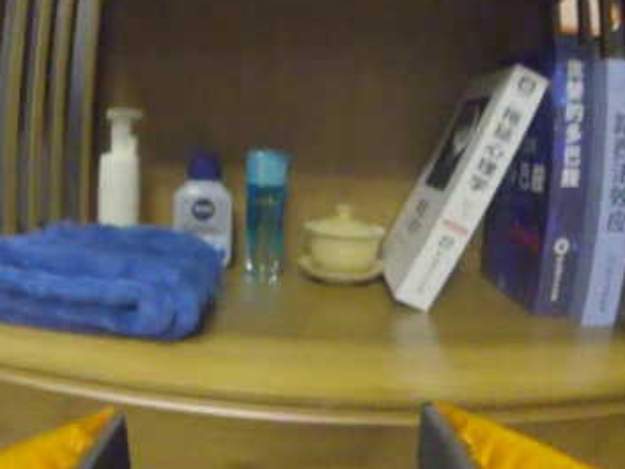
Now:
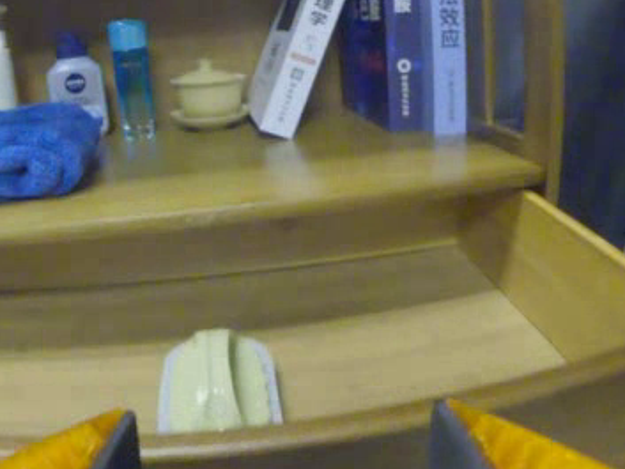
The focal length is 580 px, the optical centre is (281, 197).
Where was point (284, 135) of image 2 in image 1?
[419, 307]
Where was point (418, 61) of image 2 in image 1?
[578, 242]
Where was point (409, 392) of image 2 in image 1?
out of view
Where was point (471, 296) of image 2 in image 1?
out of view
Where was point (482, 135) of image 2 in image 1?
out of view
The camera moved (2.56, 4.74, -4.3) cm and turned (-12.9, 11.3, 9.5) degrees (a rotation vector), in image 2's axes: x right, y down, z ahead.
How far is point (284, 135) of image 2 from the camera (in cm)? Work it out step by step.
Same point in image 1: (419, 307)
Lens distortion: too large to triangulate
Depth by eye ≈ 54.6 cm
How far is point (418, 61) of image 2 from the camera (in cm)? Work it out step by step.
Same point in image 1: (578, 242)
Lens distortion: too large to triangulate
Depth by eye ≈ 52.3 cm
